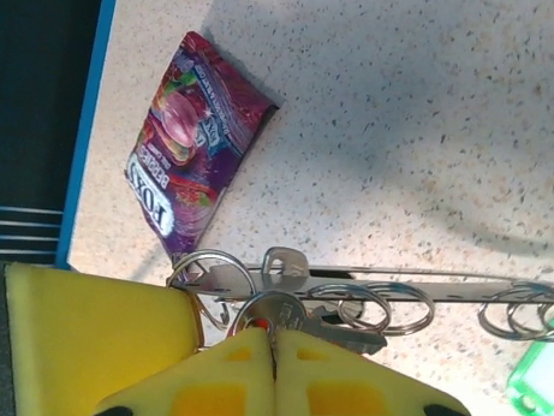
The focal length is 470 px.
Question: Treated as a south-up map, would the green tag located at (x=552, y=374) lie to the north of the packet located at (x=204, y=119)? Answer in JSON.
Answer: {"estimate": "yes"}

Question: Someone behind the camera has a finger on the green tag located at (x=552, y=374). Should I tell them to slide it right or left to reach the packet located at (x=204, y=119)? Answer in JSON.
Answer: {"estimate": "left"}

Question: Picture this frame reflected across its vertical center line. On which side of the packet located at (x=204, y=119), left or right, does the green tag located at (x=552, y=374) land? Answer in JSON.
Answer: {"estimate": "left"}

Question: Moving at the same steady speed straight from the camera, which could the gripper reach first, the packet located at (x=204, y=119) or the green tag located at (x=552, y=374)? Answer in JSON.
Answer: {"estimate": "the green tag"}

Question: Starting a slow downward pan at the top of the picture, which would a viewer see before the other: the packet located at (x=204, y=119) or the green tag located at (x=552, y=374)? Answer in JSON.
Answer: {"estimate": "the packet"}

